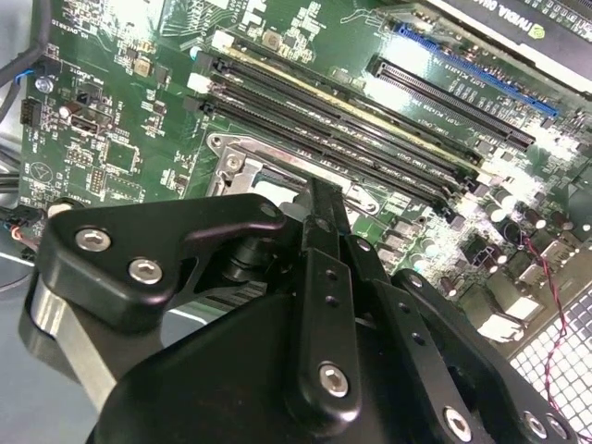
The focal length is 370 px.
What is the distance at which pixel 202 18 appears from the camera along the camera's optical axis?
0.549 feet

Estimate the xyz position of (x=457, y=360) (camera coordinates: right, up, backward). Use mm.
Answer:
(44, -38, -97)

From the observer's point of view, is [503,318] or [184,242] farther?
[503,318]

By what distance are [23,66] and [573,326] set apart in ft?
0.980

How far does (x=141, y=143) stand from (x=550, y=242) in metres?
0.238

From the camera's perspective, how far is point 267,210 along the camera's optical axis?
11.1 cm

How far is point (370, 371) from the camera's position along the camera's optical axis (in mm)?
78

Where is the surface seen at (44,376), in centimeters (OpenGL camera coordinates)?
(-12.6, -7.9, -18.3)

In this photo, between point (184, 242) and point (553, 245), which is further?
point (553, 245)

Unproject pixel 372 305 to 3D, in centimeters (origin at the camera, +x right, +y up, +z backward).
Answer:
(2.1, -2.3, -9.7)

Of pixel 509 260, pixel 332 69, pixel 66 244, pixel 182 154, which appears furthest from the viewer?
pixel 509 260

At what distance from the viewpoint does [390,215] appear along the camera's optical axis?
0.219 metres

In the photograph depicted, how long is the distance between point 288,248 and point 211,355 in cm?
5.1

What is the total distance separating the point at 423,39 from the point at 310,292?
0.446 feet

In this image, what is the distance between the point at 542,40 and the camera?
107 mm

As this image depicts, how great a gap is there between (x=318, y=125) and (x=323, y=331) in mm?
138

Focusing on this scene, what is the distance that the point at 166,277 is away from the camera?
0.071 m

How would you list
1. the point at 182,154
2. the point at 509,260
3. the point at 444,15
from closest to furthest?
the point at 444,15 < the point at 182,154 < the point at 509,260

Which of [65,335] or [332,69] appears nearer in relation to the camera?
[65,335]

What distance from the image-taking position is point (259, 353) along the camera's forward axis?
70 mm

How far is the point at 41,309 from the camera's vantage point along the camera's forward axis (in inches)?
2.81

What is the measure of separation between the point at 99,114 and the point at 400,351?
0.187 m

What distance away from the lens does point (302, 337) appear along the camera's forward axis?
0.070 metres
